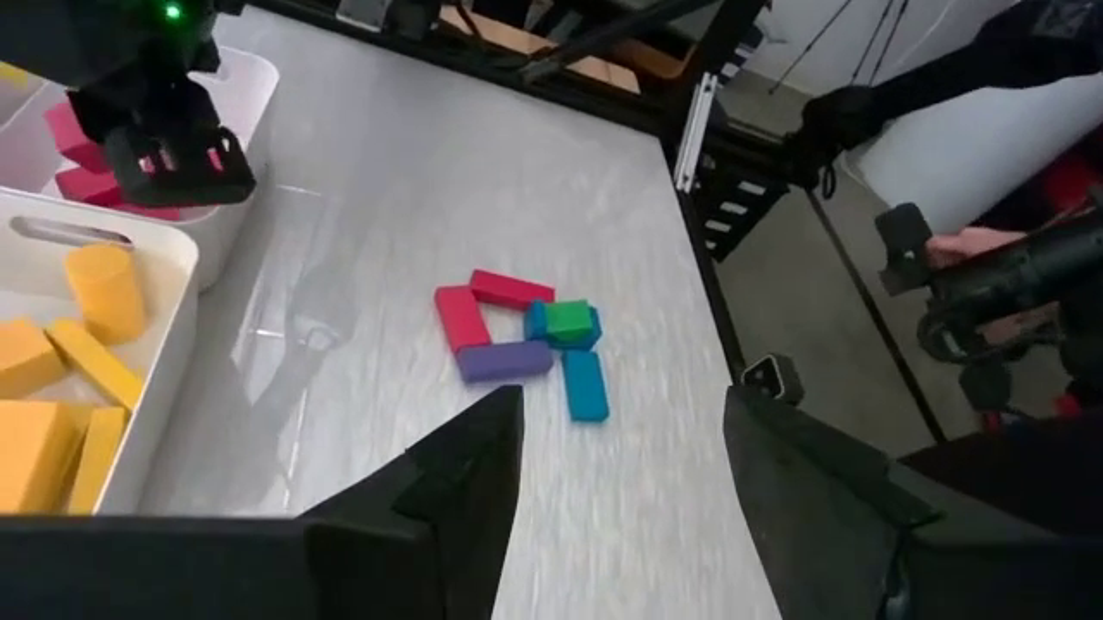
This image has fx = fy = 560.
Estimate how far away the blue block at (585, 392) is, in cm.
48.7
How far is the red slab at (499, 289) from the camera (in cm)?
47.7
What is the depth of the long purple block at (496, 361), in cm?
45.9
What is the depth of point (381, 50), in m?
0.662
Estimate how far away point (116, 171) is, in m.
0.249
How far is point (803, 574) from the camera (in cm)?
7.5
